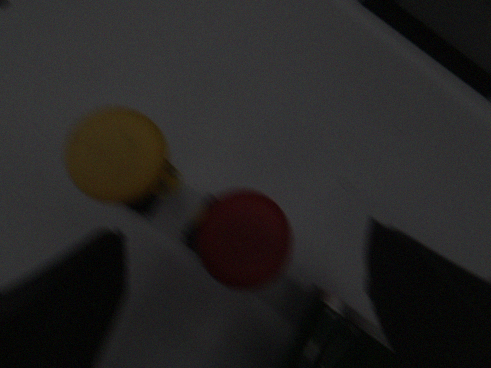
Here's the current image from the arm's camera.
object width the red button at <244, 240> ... 39 millimeters.
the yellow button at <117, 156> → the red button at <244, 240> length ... 60 millimeters.
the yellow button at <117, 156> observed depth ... 148 millimeters.
